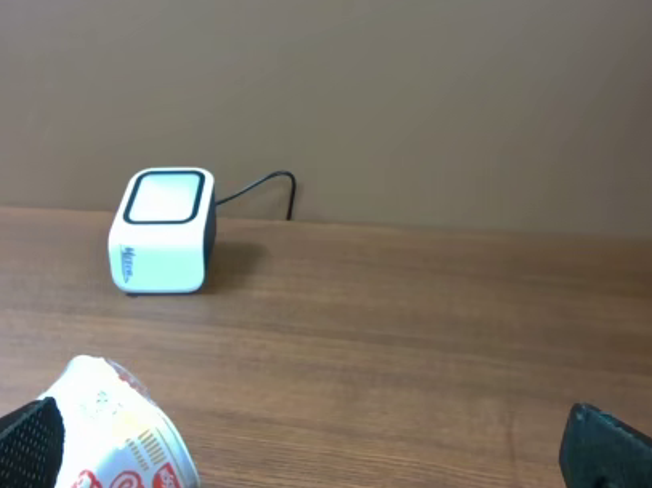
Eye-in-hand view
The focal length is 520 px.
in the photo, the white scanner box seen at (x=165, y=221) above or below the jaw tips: Above.
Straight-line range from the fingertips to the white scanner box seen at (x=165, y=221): 420 mm.
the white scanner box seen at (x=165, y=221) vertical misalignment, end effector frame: 119 mm down.
